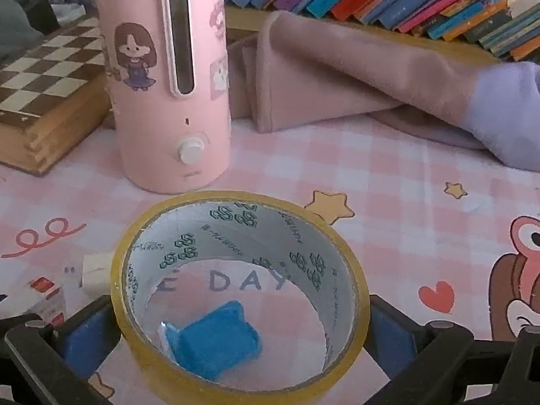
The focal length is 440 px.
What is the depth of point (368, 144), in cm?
36.7
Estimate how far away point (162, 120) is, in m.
0.278
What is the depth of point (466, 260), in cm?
27.0
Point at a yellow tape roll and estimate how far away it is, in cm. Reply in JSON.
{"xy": [240, 306], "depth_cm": 22.6}
